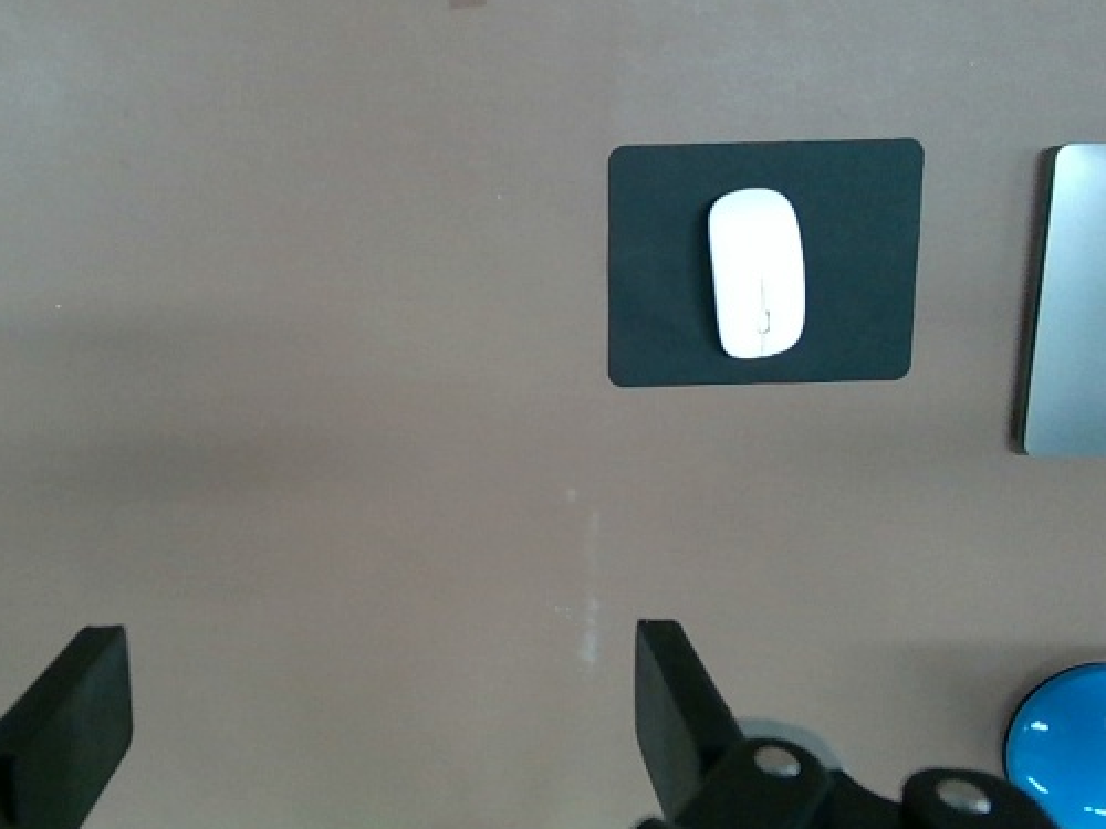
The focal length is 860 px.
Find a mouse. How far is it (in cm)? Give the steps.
Position in the image: (755, 237)
Edge pixels: (750, 188), (766, 357)
Size in the image = √((766 - 750)² + (357 - 188)²) = 170 px
Actual size ≈ 11.1 cm
Distance from the camera = focal length × actual size / size in the image = 860 × 11.1 / 170 = 56.2 cm
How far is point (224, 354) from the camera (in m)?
0.58
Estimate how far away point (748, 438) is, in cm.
59.2
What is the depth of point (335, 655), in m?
0.62
